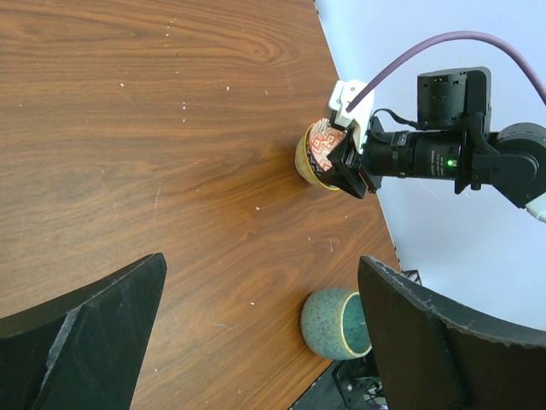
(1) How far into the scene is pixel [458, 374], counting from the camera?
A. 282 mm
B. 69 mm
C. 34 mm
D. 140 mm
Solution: B. 69 mm
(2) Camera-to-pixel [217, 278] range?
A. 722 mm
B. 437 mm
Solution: B. 437 mm
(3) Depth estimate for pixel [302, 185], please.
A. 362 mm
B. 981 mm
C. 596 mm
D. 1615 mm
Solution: C. 596 mm
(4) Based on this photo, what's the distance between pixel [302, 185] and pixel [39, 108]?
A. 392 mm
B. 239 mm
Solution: A. 392 mm
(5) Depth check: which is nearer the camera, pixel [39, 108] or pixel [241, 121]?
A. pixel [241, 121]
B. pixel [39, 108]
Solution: B. pixel [39, 108]
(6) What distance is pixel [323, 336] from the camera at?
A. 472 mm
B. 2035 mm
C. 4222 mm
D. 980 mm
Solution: A. 472 mm
